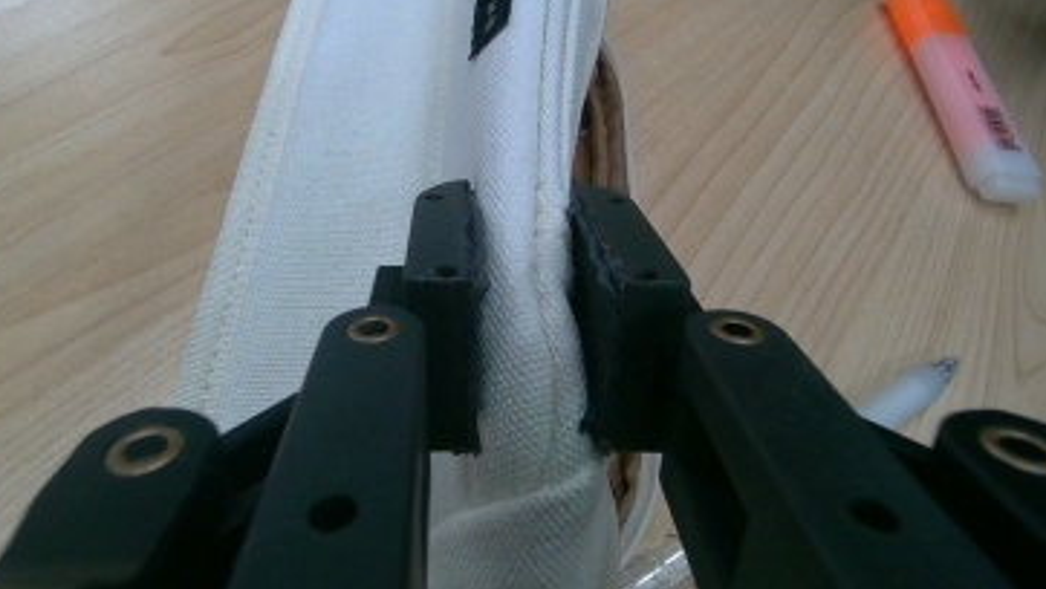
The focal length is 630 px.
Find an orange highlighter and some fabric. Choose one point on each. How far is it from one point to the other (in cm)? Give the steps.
Orange highlighter: at (995, 163), depth ≈ 24.2 cm
Fabric: at (391, 116), depth ≈ 19.9 cm
Offset in the image plane ≈ 22.9 cm
Depth offset = 24.2 - 19.9 = 4.3 cm
Straight-line distance = √(offset in the image plane² + depth offset²) = √(22.9² + 4.3²) = 23.3 cm
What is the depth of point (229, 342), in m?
0.163
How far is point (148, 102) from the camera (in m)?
0.201
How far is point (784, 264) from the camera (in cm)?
21.6
